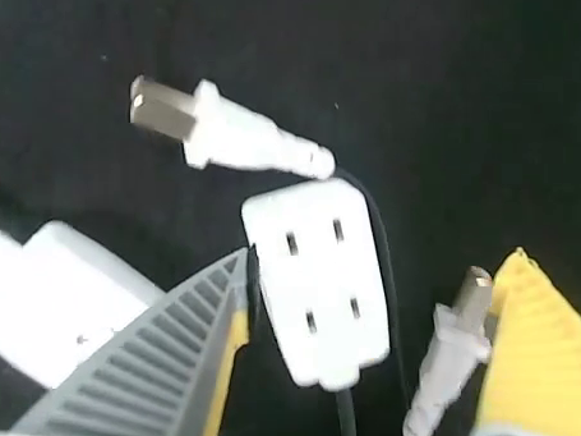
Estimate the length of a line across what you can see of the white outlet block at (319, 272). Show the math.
True size ≈ 5.7 cm
Edges: (298, 184), (348, 387)
Size in the image = √((348 - 298)² + (387 - 184)²) = 209 px
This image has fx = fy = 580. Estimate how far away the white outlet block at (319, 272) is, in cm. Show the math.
Distance from the camera = focal length × true size / size in the image = 580 × 5.7 / 209 = 15.8 cm
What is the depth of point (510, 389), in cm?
8.6
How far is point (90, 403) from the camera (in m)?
0.08
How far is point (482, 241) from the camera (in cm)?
17.1
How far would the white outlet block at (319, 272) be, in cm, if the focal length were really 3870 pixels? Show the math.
Distance from the camera = focal length × true size / size in the image = 3870 × 5.7 / 209 = 105.5 cm
